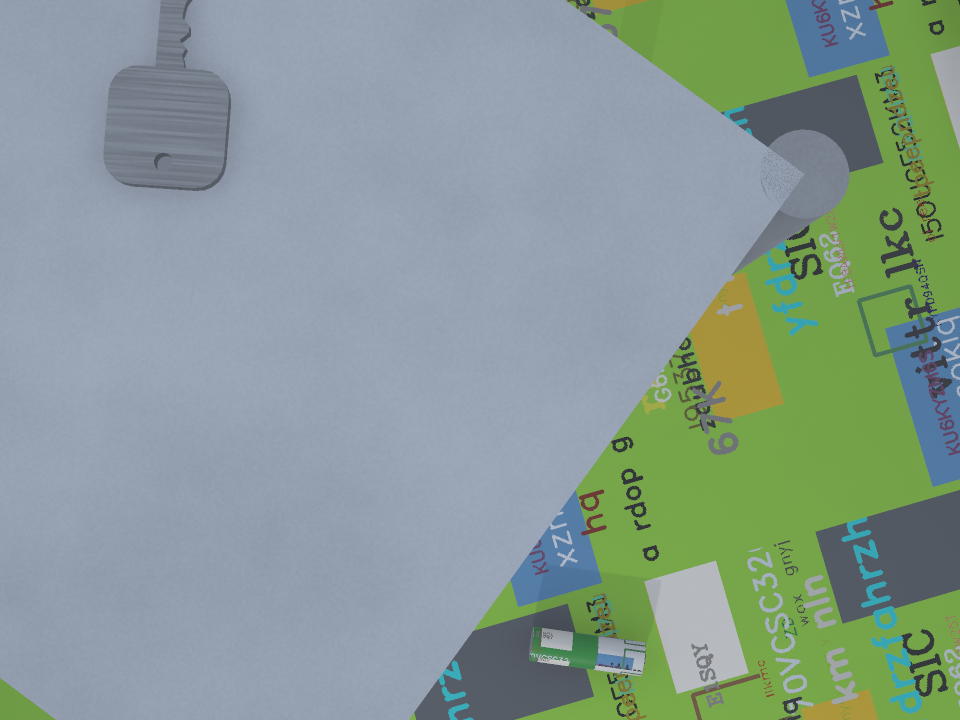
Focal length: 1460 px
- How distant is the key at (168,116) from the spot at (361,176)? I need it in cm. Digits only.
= 4.4
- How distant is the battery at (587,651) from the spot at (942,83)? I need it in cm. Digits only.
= 43.0
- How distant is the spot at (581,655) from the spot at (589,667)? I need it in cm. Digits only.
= 1.1
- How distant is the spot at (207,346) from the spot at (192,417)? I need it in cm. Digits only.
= 1.6
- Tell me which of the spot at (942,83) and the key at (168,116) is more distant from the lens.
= spot at (942,83)
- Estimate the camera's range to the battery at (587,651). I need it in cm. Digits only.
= 89.7
